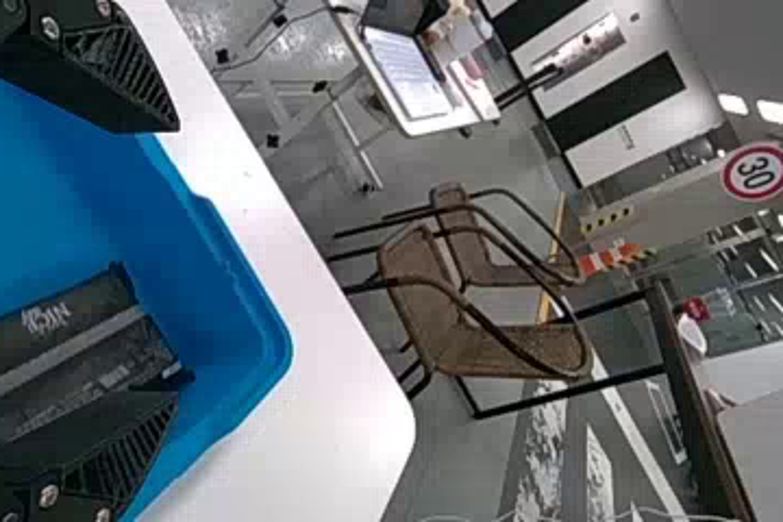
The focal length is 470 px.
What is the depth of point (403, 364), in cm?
200.1
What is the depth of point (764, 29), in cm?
489.4
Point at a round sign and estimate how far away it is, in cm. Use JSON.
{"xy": [757, 172], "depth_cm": 368.9}
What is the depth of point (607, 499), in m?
3.223
